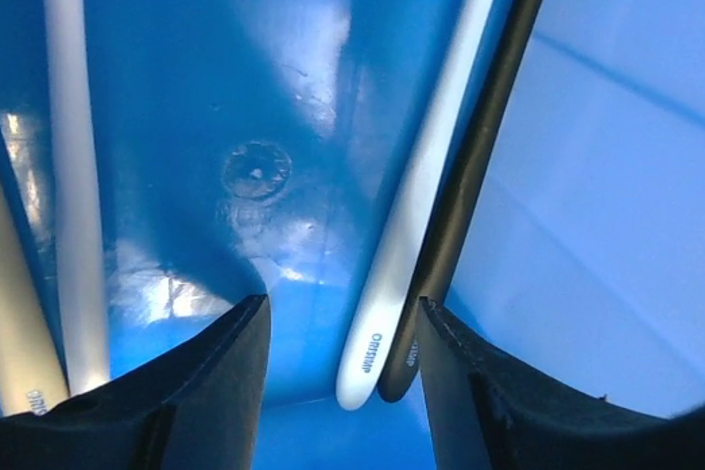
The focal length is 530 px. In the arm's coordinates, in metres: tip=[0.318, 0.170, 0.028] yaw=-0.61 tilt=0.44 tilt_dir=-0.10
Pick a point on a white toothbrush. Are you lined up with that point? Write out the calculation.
White toothbrush: pixel (386, 288)
Spot straight below the gripper: (330, 289)
Offset right in the picture ≈ 0.015 m
Offset up in the picture ≈ 0.001 m
Picture right, in the arm's axes = (cos(yaw), sin(yaw)) = (cos(-0.61), sin(-0.61)) = (0.820, -0.573)
Picture up, in the arm's axes = (-sin(yaw), cos(yaw)) = (0.573, 0.820)
Move = offset right · picture right + offset up · picture up = 0.015 · (0.820, -0.573) + 0.001 · (0.573, 0.820) = (0.013, -0.008) m
Goal = tip + move = (0.318, 0.170) + (0.013, -0.008) = (0.331, 0.162) m
Length of the move = √(0.013² + (-0.008)²) = 0.015 m
Lined up (within 0.02 m)? 0.015 < 0.02, so yes
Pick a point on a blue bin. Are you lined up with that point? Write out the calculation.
Blue bin: pixel (281, 42)
Spot straight below the gripper: (330, 289)
Offset right in the picture ≈ -0.009 m
Offset up in the picture ≈ 0.073 m
Picture right, in the arm's axes = (cos(yaw), sin(yaw)) = (cos(-0.61), sin(-0.61)) = (0.820, -0.573)
Picture up, in the arm's axes = (-sin(yaw), cos(yaw)) = (0.573, 0.820)
Move = offset right · picture right + offset up · picture up = -0.009 · (0.820, -0.573) + 0.073 · (0.573, 0.820) = (0.034, 0.065) m
Goal = tip + move = (0.318, 0.170) + (0.034, 0.065) = (0.352, 0.235) m
Length of the move = √(0.034² + 0.065²) = 0.073 m
Lined up (within 0.02 m)? 0.073 ≥ 0.02, so no
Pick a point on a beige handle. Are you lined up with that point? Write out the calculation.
Beige handle: pixel (28, 381)
Spot straight below the gripper: (330, 289)
Offset right in the picture ≈ -0.079 m
Offset up in the picture ≈ 0.005 m, ignoring height (the point only appears below the landing spot because of the viewpoint)
Picture right, in the arm's axes = (cos(yaw), sin(yaw)) = (cos(-0.61), sin(-0.61)) = (0.820, -0.573)
Picture up, in the arm's axes = (-sin(yaw), cos(yaw)) = (0.573, 0.820)
Move = offset right · picture right + offset up · picture up = -0.079 · (0.820, -0.573) + 0.005 · (0.573, 0.820) = (-0.062, 0.049) m
Goal = tip + move = (0.318, 0.170) + (-0.062, 0.049) = (0.256, 0.219) m
Length of the move = √((-0.062)² + 0.049²) = 0.079 m
Lined up (within 0.02 m)? 0.079 ≥ 0.02, so no
